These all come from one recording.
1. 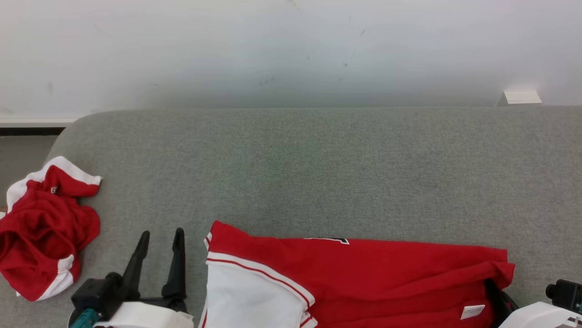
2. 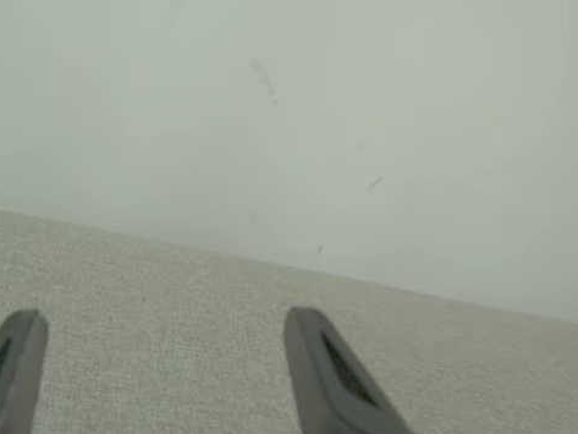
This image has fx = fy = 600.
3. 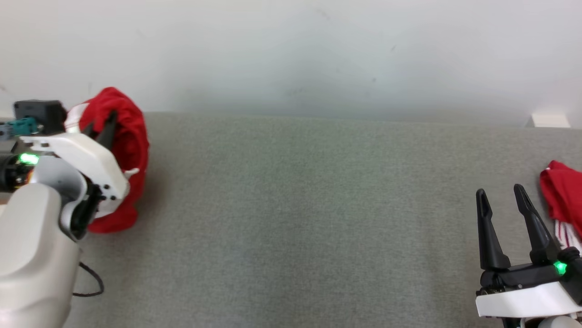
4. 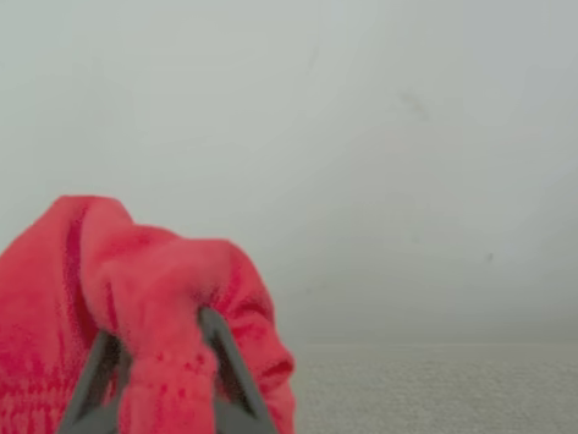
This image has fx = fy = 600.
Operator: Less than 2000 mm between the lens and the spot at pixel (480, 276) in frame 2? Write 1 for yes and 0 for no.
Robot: 1
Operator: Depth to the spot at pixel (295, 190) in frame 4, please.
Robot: Its depth is about 629 mm.
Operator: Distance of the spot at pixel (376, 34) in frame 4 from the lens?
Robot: 555 mm, roughly.
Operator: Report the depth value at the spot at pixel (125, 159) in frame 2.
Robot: That's 636 mm.
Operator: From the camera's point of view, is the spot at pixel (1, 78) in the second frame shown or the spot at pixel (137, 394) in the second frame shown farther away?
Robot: The spot at pixel (1, 78) in the second frame shown, by depth.
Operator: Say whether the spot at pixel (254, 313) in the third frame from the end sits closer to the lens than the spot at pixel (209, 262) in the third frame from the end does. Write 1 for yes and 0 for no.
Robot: 1
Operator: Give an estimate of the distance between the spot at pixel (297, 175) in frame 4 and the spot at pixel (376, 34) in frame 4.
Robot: Estimated: 148 mm.
